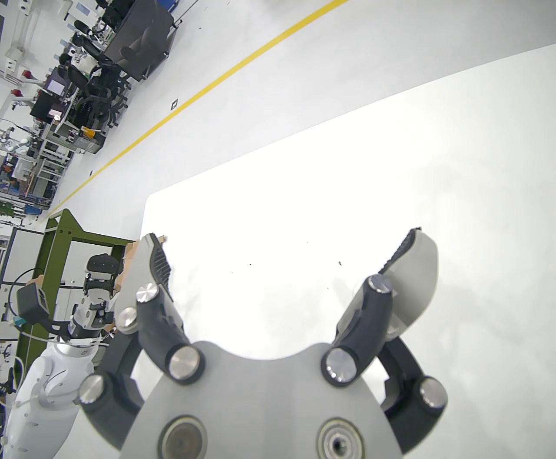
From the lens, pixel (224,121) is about 1.6 m away.
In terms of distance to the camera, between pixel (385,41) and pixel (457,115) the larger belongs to pixel (385,41).
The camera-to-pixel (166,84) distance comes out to 2.4 m.
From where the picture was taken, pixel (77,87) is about 2.4 m away.
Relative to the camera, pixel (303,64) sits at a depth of 1.3 m.
